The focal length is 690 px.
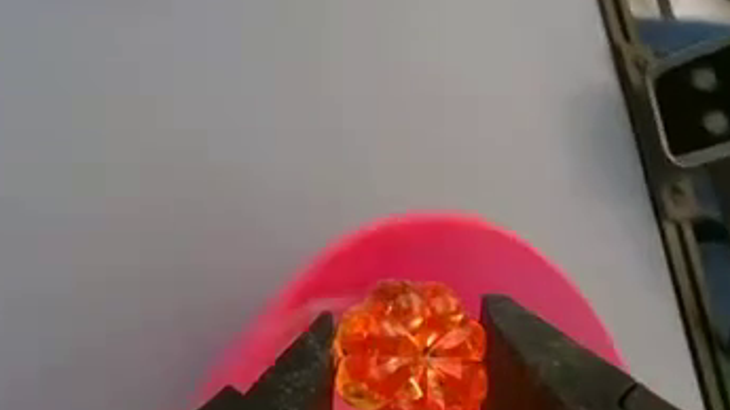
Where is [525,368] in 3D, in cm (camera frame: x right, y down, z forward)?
(1.8, 1.9, 7.9)

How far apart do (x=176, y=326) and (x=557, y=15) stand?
0.691 feet

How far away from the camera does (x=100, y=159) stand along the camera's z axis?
16.2 cm

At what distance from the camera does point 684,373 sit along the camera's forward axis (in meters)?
0.276

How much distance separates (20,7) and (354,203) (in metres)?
0.103

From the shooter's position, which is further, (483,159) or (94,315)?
(483,159)

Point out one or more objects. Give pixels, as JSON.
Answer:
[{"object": "orange faceted trinket", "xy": [407, 360]}]

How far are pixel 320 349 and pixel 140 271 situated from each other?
0.301ft

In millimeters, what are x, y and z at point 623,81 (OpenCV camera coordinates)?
(111, -54, 305)

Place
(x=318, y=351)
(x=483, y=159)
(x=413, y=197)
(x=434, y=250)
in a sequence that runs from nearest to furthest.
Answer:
(x=318, y=351)
(x=434, y=250)
(x=413, y=197)
(x=483, y=159)

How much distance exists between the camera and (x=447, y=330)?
102mm

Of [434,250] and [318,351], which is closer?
[318,351]

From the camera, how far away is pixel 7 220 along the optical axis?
14.6 centimetres

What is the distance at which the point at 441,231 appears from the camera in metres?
0.161

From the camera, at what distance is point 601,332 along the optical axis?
179 millimetres

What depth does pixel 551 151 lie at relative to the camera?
0.870 feet

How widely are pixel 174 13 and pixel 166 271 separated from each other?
7.2cm

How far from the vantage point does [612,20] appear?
1.032ft
